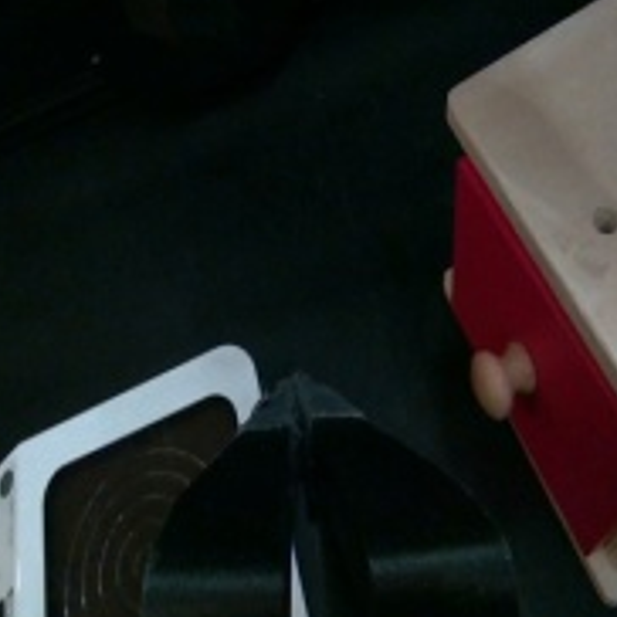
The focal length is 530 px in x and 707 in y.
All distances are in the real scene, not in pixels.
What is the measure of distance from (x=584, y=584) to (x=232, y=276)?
0.235 m

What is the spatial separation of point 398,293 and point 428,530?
247 mm

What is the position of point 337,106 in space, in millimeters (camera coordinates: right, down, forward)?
(21, -113, 407)

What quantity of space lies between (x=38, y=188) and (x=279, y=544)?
0.448 meters

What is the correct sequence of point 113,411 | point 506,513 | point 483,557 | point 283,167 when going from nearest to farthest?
point 483,557 → point 506,513 → point 113,411 → point 283,167

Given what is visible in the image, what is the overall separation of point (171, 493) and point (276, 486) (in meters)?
0.217

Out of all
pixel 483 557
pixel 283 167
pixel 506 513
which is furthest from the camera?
pixel 283 167

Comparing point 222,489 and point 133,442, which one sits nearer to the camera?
point 222,489

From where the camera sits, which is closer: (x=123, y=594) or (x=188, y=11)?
(x=123, y=594)

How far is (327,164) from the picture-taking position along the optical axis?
38.3 centimetres

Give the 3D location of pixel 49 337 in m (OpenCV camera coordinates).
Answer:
(-0.185, 0.015, 0.367)

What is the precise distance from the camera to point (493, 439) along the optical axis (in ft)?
0.886

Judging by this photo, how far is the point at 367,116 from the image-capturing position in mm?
396

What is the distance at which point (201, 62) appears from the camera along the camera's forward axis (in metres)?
0.436

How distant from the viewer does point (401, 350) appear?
0.994 feet

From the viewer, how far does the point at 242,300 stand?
0.344 metres

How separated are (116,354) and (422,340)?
0.643ft

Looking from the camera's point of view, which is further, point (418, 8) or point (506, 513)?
point (418, 8)

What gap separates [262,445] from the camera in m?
0.104

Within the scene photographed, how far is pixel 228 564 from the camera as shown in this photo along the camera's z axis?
73 mm

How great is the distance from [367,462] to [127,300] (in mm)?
304

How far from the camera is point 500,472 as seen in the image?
0.262 meters

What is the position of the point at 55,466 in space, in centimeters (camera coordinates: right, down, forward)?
(-15.2, 7.1, 30.7)
